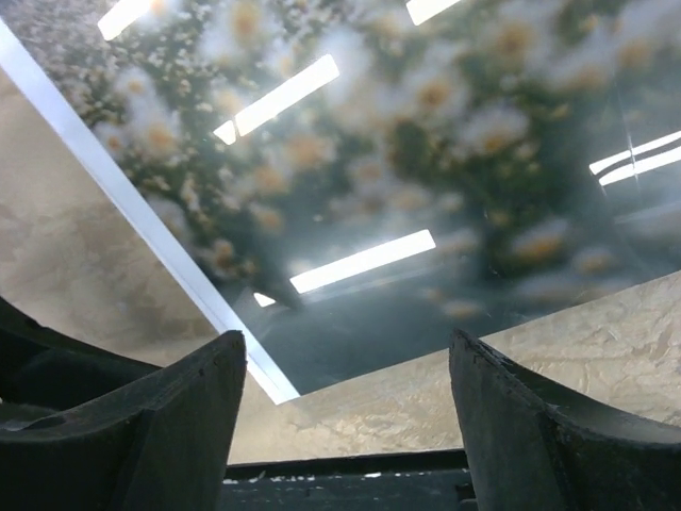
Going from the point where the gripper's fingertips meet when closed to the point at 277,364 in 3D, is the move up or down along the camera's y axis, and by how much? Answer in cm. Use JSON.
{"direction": "down", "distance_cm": 2.5}

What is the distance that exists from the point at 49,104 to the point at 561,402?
0.22 meters

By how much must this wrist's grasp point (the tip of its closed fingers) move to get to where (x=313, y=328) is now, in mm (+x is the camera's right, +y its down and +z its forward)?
(-14, 5, 61)

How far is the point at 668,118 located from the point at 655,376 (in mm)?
97

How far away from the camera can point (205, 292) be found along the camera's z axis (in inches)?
8.65

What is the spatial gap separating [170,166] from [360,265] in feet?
0.29

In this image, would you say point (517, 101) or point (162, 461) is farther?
point (517, 101)

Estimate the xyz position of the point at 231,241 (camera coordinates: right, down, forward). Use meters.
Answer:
(-0.047, -0.006, 0.199)

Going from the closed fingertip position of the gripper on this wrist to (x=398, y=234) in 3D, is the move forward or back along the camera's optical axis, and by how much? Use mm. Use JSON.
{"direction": "forward", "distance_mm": 25}

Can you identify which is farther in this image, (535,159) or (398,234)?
(398,234)

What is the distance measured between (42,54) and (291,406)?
19.4 centimetres

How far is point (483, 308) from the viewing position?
17.5cm

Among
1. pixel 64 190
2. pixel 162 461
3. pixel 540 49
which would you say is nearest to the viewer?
pixel 162 461

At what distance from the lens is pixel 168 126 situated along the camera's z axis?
182 mm

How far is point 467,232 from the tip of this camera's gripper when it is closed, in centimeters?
5.8

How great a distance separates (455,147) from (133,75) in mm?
123

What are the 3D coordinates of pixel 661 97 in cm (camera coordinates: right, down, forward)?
(8.9, -4.4, 12.5)

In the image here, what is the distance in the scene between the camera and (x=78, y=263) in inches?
9.66

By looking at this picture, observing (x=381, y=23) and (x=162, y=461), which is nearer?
(x=162, y=461)

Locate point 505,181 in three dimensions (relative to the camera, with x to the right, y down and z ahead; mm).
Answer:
(54, -24, 150)

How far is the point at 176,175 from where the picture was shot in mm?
192

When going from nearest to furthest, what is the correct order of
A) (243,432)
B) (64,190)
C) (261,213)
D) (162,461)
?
(162,461), (261,213), (64,190), (243,432)

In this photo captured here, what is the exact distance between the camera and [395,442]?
0.760 feet

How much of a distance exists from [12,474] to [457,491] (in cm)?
23.0

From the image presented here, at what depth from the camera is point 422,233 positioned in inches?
6.64

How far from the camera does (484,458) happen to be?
106 millimetres

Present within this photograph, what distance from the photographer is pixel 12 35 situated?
0.613ft
